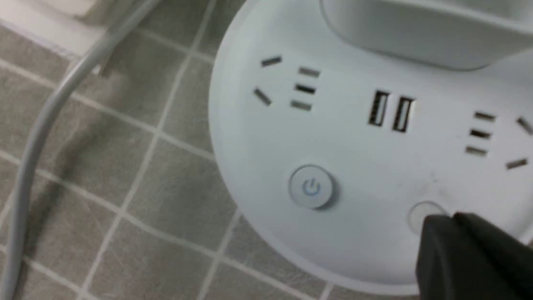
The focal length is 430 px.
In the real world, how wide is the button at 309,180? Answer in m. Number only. 0.015
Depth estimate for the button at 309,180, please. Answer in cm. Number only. 15.3
